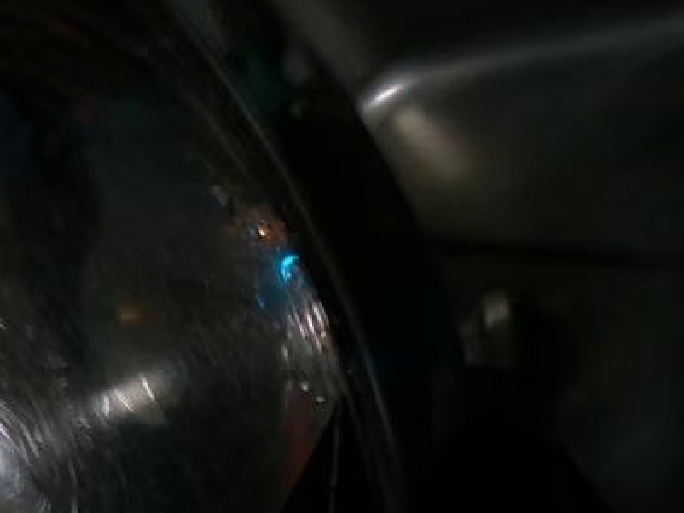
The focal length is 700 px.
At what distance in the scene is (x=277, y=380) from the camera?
0.369 ft

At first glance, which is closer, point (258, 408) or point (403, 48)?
point (258, 408)

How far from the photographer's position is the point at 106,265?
0.417 feet

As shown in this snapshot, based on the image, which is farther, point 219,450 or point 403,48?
point 403,48

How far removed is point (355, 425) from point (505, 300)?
35.3 centimetres

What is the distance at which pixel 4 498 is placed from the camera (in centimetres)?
14.4

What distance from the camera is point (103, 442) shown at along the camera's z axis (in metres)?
0.133

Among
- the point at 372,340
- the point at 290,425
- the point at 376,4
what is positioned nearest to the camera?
the point at 372,340

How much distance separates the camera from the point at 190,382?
12.3 cm

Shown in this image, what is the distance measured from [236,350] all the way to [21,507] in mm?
67

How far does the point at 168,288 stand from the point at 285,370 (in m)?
0.027

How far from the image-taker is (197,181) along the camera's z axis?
113mm

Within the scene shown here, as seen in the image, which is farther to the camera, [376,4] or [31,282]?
[376,4]

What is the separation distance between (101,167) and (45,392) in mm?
49

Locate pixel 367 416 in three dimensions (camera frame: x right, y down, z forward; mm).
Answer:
(3, 17, 73)

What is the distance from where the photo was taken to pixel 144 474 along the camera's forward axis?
12.9cm

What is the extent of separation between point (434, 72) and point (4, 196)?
0.411 meters

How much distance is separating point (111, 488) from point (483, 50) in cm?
42.3

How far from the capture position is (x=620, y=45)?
42.9cm

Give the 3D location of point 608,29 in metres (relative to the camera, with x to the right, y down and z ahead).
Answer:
(0.168, -0.143, 0.436)

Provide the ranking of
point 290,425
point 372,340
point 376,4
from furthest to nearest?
1. point 376,4
2. point 290,425
3. point 372,340

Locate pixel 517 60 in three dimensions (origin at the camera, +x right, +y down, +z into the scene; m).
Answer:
(0.120, -0.133, 0.474)

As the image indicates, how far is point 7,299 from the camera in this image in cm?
14.0
